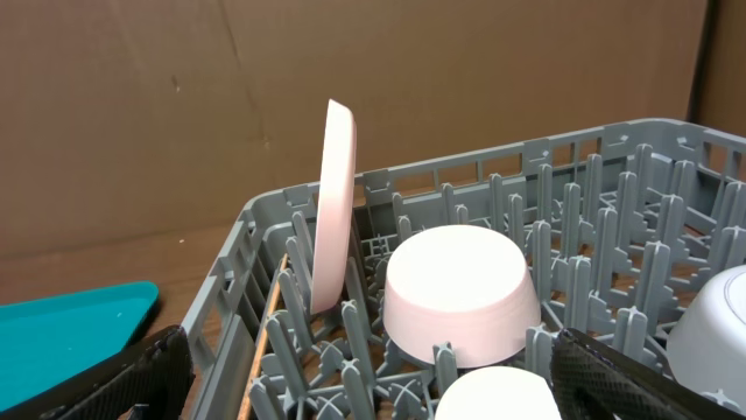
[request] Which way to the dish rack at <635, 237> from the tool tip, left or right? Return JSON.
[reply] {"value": "right"}
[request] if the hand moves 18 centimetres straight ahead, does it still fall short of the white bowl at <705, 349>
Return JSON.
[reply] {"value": false}
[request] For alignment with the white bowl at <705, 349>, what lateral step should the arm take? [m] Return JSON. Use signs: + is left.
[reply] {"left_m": -0.18}
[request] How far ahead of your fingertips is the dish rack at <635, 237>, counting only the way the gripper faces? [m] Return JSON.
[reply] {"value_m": 0.27}
